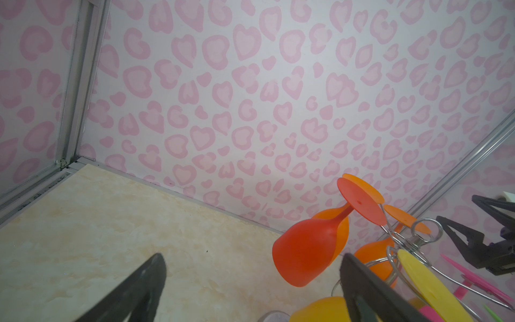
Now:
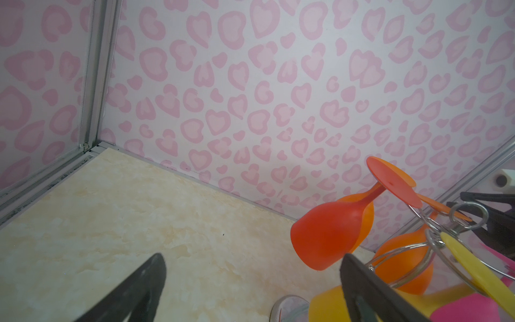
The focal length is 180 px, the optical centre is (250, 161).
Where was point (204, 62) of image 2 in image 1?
[189, 80]
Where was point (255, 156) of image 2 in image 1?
[240, 171]
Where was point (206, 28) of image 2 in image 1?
[191, 49]
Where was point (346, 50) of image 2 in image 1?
[323, 72]
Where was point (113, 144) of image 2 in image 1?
[93, 160]
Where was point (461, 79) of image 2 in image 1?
[424, 100]
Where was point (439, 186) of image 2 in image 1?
[411, 196]
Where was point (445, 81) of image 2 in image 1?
[411, 102]
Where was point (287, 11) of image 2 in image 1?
[268, 37]
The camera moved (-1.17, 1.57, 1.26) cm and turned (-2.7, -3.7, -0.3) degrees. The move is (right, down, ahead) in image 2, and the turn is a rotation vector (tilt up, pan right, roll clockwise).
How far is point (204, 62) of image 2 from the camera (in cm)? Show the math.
Same point in image 1: (189, 80)
Lens distortion: small, but non-square pixels can throw off triangulation
Depth ≈ 45.3 cm
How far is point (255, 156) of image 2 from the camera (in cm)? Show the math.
Same point in image 1: (240, 171)
Lens distortion: small
Without the rotation = (240, 171) rotated by (2.7, 3.7, 0.3) degrees = (252, 162)
Parallax in y = 162 − 156 = 6 px, too small to triangulate
Depth ≈ 58.5 cm
